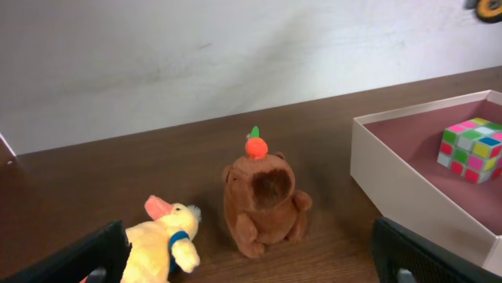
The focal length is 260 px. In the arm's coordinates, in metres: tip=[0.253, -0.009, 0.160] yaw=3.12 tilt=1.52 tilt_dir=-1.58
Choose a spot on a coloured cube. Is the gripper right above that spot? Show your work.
Coloured cube: at (469, 156)
Going straight down, the gripper lands: below the image
Offset right in the image ≈ 0.255 m
Offset up in the image ≈ 0.200 m
Image right, in the arm's axes = (cos(yaw), sin(yaw)) = (cos(3.12), sin(3.12)) = (-1.000, 0.022)
Image up, in the arm's axes = (-sin(yaw), cos(yaw)) = (-0.022, -1.000)
Move = offset right × image right + offset up × image up = 0.255 × (-1.000, 0.022) + 0.200 × (-0.022, -1.000) = (-0.259, -0.194) m
Target = tip + move = (0.253, -0.009) + (-0.259, -0.194) = (-0.006, -0.203) m
Distance to move = √((-0.259)² + (-0.194)²) = 0.324 m
Lined up (within 0.02 m)? 0.324 ≥ 0.02, so no
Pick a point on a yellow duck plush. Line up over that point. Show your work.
Yellow duck plush: at (161, 237)
Going straight down, the gripper lands: below the image
Offset right in the image ≈ -0.112 m
Offset up in the image ≈ 0.113 m
Image right, in the arm's axes = (cos(yaw), sin(yaw)) = (cos(3.12), sin(3.12)) = (-1.000, 0.022)
Image up, in the arm's axes = (-sin(yaw), cos(yaw)) = (-0.022, -1.000)
Move = offset right × image right + offset up × image up = -0.112 × (-1.000, 0.022) + 0.113 × (-0.022, -1.000) = (0.110, -0.115) m
Target = tip + move = (0.253, -0.009) + (0.110, -0.115) = (0.363, -0.124) m
Distance to move = √(0.110² + (-0.115)²) = 0.159 m
Lined up before moving (within 0.02 m)? 0.159 ≥ 0.02, so no
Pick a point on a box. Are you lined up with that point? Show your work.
Box: at (447, 207)
Going straight down, the gripper lands: below the image
Offset right in the image ≈ 0.145 m
Offset up in the image ≈ 0.084 m
Image right, in the arm's axes = (cos(yaw), sin(yaw)) = (cos(3.12), sin(3.12)) = (-1.000, 0.022)
Image up, in the arm's axes = (-sin(yaw), cos(yaw)) = (-0.022, -1.000)
Move = offset right × image right + offset up × image up = 0.145 × (-1.000, 0.022) + 0.084 × (-0.022, -1.000) = (-0.147, -0.081) m
Target = tip + move = (0.253, -0.009) + (-0.147, -0.081) = (0.106, -0.090) m
Distance to move = √((-0.147)² + (-0.081)²) = 0.168 m
Lined up (within 0.02 m)? 0.168 ≥ 0.02, so no
